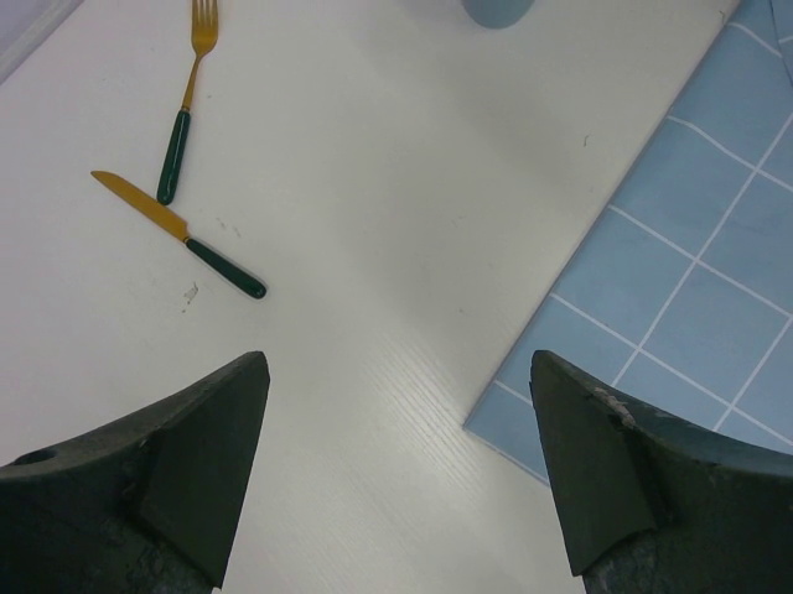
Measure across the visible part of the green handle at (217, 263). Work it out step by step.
Physical size ~ 8.4 cm
Edge pixels: (186, 242), (264, 295)
Size in the image = sqrt((264 - 186)**2 + (295 - 242)**2) = 94 px
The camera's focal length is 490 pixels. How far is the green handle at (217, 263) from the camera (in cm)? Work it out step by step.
Distance = focal length * physical size / size in the image = 490 * 8.4 / 94 = 43.8 cm
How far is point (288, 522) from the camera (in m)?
0.412
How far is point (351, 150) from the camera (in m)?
0.405
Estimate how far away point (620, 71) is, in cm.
38.0
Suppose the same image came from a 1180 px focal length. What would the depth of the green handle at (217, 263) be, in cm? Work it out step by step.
Distance = focal length * physical size / size in the image = 1180 * 8.4 / 94 = 105.4 cm
